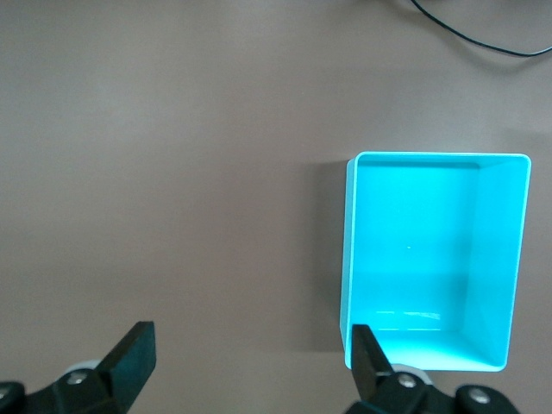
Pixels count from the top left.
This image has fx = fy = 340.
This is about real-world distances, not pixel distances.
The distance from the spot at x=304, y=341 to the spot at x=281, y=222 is 220 mm.
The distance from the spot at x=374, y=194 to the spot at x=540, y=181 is 278 mm.
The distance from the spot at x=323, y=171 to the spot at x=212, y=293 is 286 mm.
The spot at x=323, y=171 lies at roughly 553 mm from the camera.
